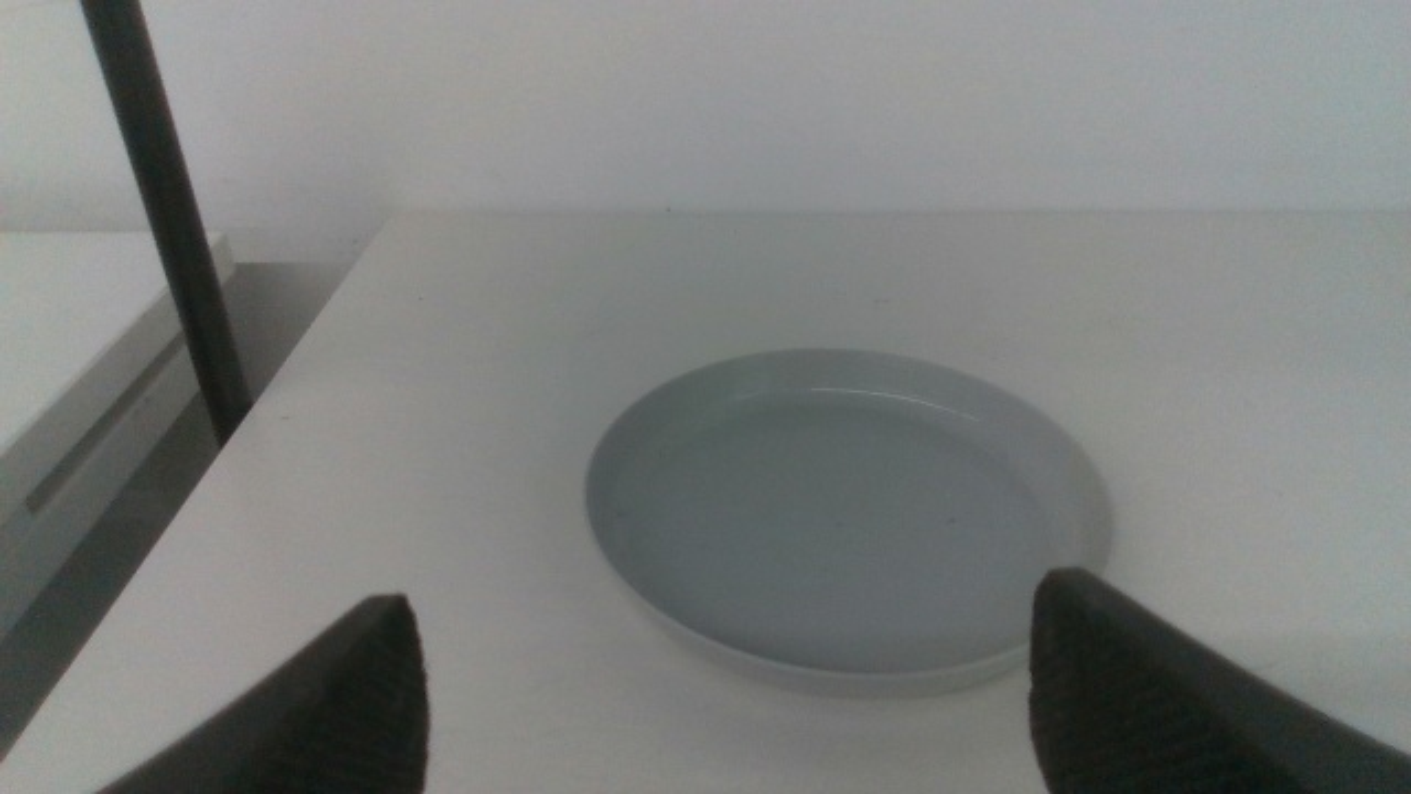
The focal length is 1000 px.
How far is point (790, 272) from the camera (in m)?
0.567
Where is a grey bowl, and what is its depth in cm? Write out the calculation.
Location: (849, 519)
Edges: (587, 492), (1110, 534)
Size in pixels = √((1110 − 587)² + (534 − 492)²) = 525 px
Actual size ≈ 18.8 cm
Distance = focal length × actual size / size in pixels = 1000 × 18.8 / 525 = 35.8 cm
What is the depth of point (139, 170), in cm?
38.1
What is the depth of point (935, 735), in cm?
29.2
